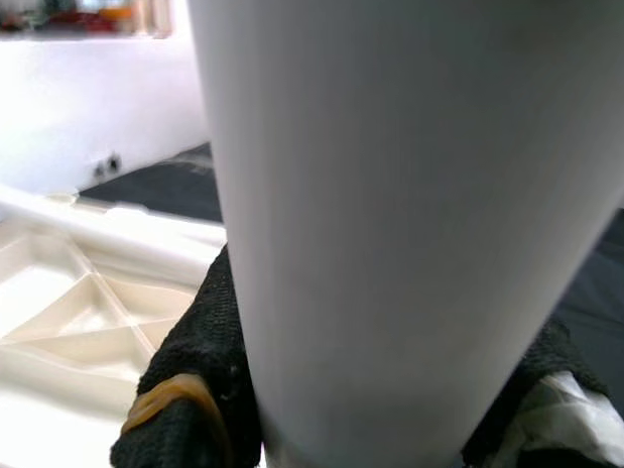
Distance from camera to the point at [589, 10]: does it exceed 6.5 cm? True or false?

False

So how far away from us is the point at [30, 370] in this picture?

Roughly 28.3 cm

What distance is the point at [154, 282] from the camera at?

Roughly 36.1 cm

